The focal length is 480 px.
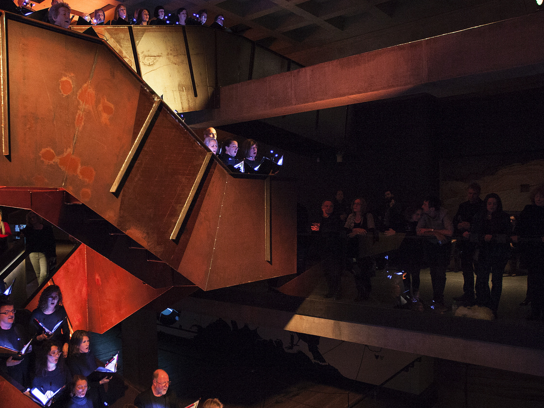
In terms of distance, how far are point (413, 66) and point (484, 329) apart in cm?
426

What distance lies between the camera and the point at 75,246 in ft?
29.7

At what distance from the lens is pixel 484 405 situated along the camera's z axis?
13.7 metres

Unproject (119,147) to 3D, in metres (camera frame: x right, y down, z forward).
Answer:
(-1.84, -0.68, 5.58)

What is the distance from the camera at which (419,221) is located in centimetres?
795

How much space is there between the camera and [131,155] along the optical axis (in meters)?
5.69

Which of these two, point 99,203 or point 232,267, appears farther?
point 232,267

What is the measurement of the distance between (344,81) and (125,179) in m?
4.90

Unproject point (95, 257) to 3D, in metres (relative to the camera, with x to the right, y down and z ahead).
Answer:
(-3.31, 1.00, 8.52)

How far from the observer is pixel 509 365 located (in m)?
6.99

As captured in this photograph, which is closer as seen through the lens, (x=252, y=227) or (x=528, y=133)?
(x=252, y=227)

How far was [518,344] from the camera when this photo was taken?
22.9 ft

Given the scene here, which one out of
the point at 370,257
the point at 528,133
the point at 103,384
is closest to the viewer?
the point at 103,384

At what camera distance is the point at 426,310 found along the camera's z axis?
7.73m

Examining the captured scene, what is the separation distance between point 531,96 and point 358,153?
474 centimetres

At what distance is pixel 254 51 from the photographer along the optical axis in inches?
542

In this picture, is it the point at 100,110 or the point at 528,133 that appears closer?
the point at 100,110

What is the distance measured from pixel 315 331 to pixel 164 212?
404 centimetres

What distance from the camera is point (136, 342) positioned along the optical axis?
450 inches

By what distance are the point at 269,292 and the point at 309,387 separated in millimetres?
4689

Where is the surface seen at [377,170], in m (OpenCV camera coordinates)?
(3.17, -0.98, 15.38)

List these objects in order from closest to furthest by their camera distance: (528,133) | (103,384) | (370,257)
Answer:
(103,384) → (370,257) → (528,133)

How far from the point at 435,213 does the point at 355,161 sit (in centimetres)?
810
